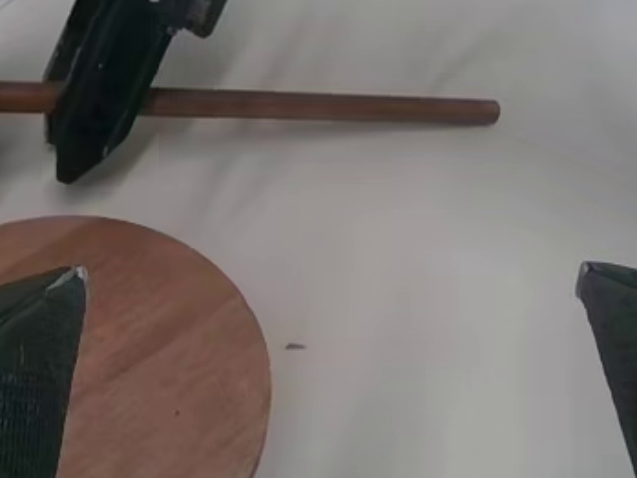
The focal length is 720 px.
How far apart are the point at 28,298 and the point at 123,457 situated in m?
0.138

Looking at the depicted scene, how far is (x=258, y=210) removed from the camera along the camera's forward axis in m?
0.294

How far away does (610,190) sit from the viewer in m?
0.325

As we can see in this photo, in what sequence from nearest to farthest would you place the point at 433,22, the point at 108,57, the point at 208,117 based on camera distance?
the point at 108,57
the point at 208,117
the point at 433,22

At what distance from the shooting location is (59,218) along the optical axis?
0.859ft

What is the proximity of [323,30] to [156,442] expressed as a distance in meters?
0.260

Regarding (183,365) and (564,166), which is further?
(564,166)

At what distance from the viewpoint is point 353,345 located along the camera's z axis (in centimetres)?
25.4

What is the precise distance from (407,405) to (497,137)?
155 millimetres

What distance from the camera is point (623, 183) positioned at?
330 mm

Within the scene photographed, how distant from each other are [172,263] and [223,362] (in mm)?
45

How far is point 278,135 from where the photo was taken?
327 millimetres

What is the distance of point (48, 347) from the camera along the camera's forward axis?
8.5 centimetres

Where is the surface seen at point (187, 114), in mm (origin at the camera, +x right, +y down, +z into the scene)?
(-54, -52, 294)

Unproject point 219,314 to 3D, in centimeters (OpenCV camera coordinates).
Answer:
(-3.3, 2.6, 24.3)

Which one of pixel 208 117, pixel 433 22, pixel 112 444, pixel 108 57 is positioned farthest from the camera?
pixel 433 22

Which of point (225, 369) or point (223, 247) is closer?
point (225, 369)

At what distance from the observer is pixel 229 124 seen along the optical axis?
0.329 m

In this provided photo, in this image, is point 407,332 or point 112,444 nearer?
point 112,444

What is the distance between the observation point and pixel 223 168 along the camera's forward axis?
1.013 ft

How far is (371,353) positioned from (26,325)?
0.184 meters

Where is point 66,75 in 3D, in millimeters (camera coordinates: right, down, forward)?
(-100, -65, 280)

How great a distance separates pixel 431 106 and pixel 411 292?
103mm
